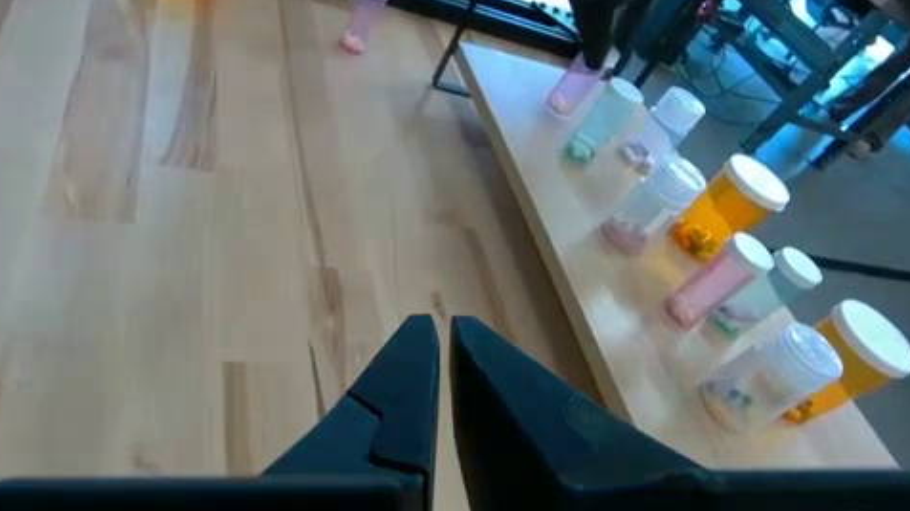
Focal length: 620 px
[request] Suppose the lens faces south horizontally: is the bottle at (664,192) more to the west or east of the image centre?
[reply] west
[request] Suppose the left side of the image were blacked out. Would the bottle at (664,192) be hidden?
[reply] no
